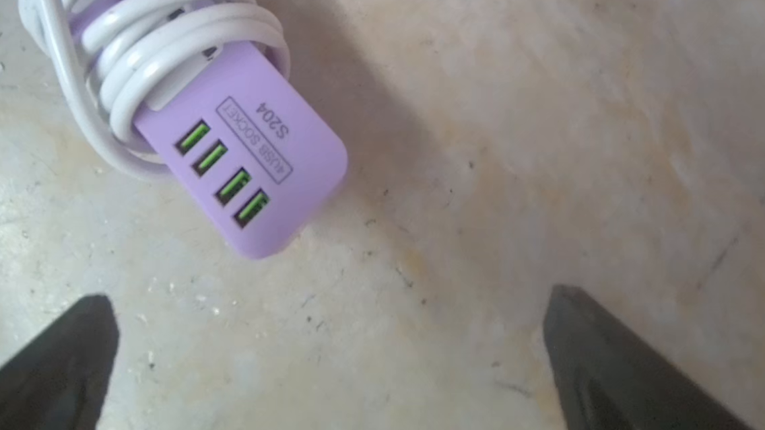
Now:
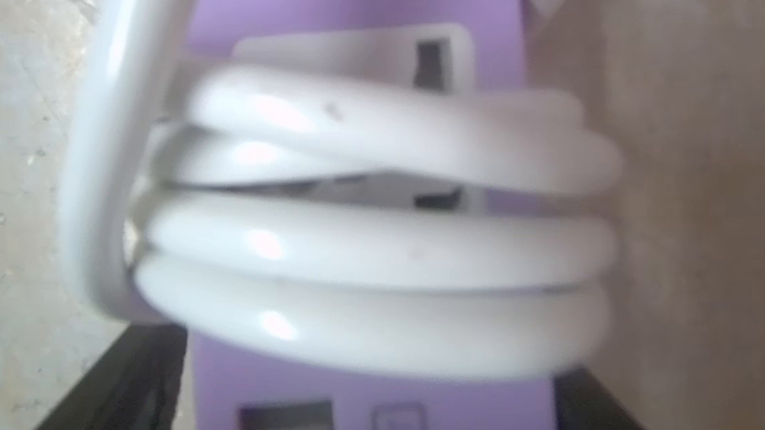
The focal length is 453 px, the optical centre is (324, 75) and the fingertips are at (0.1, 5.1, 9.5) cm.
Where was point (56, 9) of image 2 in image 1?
[23, 103]
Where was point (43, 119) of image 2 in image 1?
[33, 164]
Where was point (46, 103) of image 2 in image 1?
[32, 155]
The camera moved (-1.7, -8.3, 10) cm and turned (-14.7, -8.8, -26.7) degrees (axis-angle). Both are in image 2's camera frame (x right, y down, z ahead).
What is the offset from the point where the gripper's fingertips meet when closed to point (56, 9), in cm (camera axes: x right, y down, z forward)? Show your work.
In image 1: (23, 103)
Lens distortion: small, but non-square pixels can throw off triangulation
Estimated depth: about 11.7 cm
Right of the camera = (x - centre x) * depth / focal length = (56 - 324) * 11.7 / 453 = -6.9 cm
Down from the camera = (y - centre y) * depth / focal length = (9 - 75) * 11.7 / 453 = -1.7 cm
From the fingertips = (right, down, depth) - fingertips = (-6.9, -1.7, 11.7) - (0.1, 5.1, 9.5) = (-7.0, -6.8, 2.2) cm
Is that point where the fingertips would close? no
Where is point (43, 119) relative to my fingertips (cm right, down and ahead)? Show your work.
In image 1: (33, 164)
Lens distortion: small
Without the rotation = (33, 164) rotated by (14.7, 8.8, 26.7) degrees = (135, -68)
Shift in y = -68 - 119 = -187 px
Pixels from centre = -68 - 75 = -143 px
Depth = (focal length * move down - pixels from centre * move ahead) / shift = (453 * (-8.3) - (-143) * 10) / (-187) = (-3759.9 - (-1430)) / (-187) = -2329.9 / (-187) = 12.5 cm
Right of the camera = (x - centre x) * depth / focal length = (43 - 324) * 12.5 / 453 = -7.8 cm
Down from the camera = (y - centre y) * depth / focal length = (119 - 75) * 12.5 / 453 = 1.2 cm
From the fingertips = (right, down, depth) - fingertips = (-7.8, 1.2, 12.5) - (0.1, 5.1, 9.5) = (-7.9, -3.9, 3.0) cm
Is that point where the fingertips would close? no
